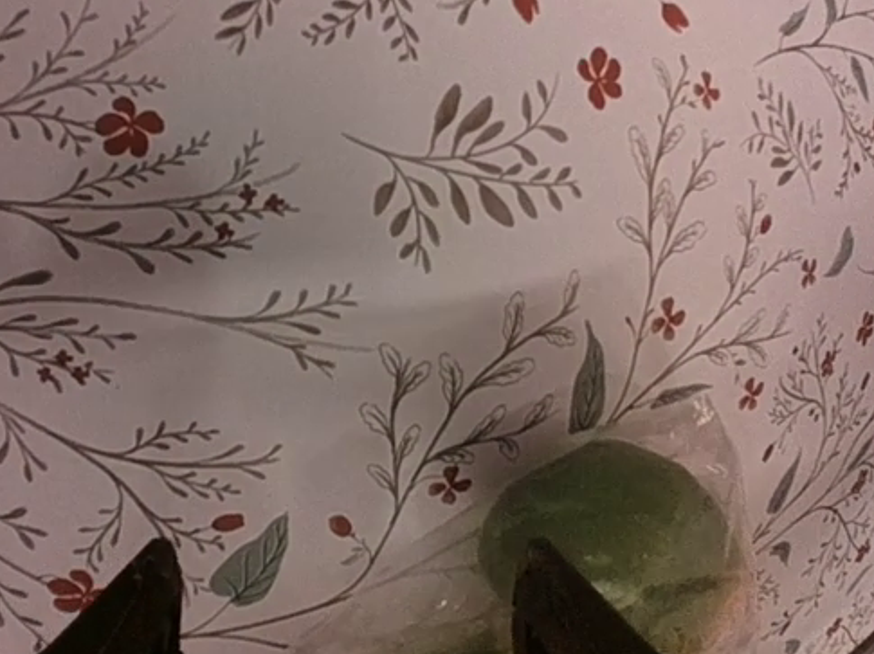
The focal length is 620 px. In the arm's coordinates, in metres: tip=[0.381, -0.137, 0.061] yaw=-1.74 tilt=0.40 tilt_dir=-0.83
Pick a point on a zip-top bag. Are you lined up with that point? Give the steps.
Zip-top bag: pixel (408, 635)
Where the gripper would land: (289, 435)
Gap right in the image ≈ 0.036 m
Gap up in the image ≈ -0.076 m
Image right, in the arm's axes = (cos(yaw), sin(yaw)) = (cos(-1.74), sin(-1.74)) = (-0.168, -0.986)
Image up, in the arm's axes = (-sin(yaw), cos(yaw)) = (0.986, -0.168)
Move = gap right * image right + gap up * image up = 0.036 * (-0.168, -0.986) + (-0.076) * (0.986, -0.168) = (-0.081, -0.023) m
Goal = tip + move = (0.381, -0.137) + (-0.081, -0.023) = (0.300, -0.160) m
Distance to move = sqrt((-0.081)^2 + (-0.023)^2) = 0.084 m
Lined up (within 0.02 m)? 0.084 >= 0.02, so no
